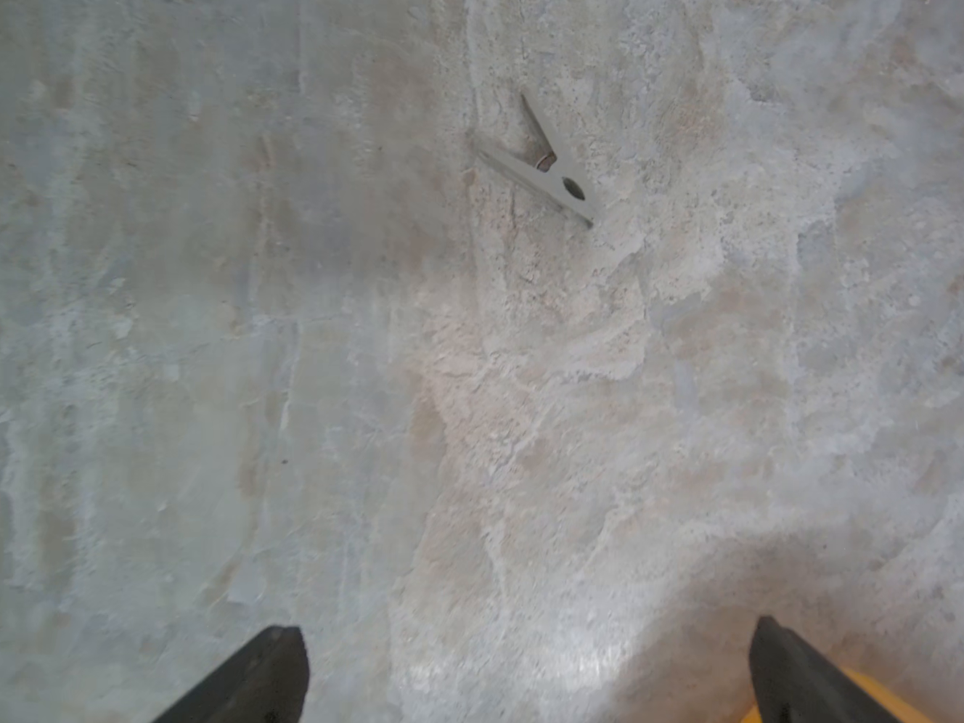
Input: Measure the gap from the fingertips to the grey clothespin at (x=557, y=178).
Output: 163 millimeters
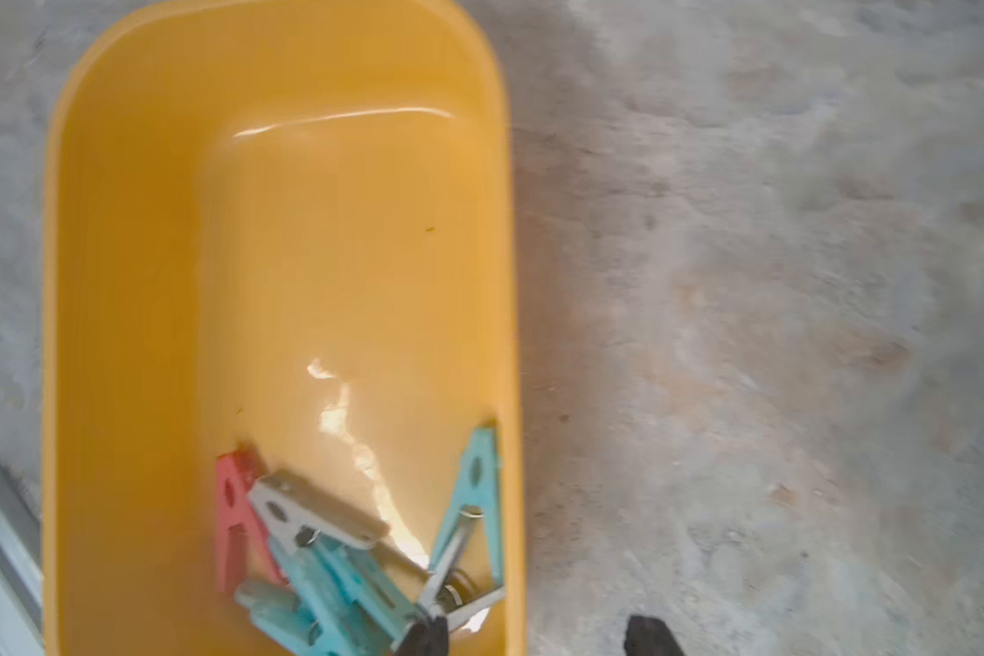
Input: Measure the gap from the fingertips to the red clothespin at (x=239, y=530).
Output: 205 millimeters
